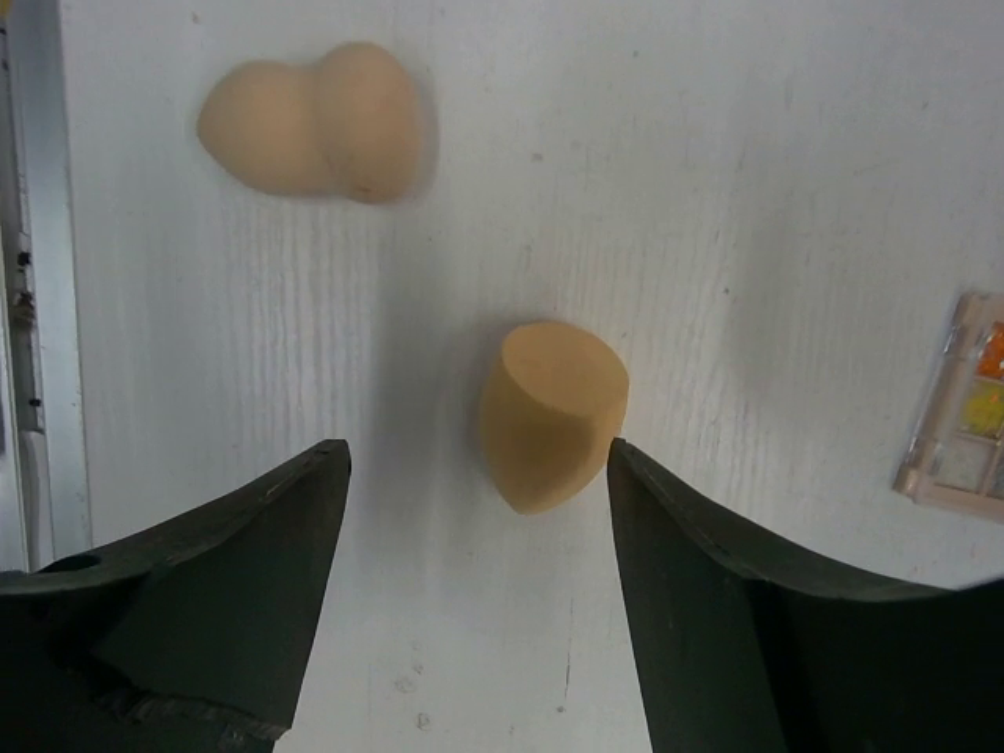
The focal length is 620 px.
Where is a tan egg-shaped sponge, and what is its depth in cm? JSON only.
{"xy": [552, 413], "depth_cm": 15.3}
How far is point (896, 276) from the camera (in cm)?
19.2
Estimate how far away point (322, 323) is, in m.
0.184
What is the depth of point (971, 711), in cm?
3.8
